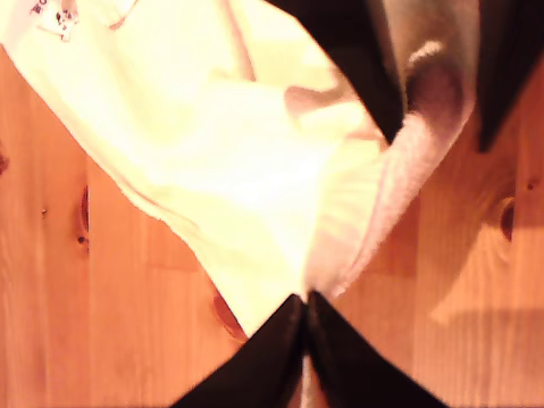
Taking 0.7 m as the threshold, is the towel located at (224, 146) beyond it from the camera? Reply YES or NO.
NO
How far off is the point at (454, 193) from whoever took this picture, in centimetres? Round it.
about 26 cm
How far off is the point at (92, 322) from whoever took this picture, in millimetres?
about 383 mm
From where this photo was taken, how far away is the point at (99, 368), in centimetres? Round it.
about 38 cm
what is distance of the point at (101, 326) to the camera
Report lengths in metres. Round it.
about 0.38 m
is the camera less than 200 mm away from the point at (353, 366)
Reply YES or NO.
YES
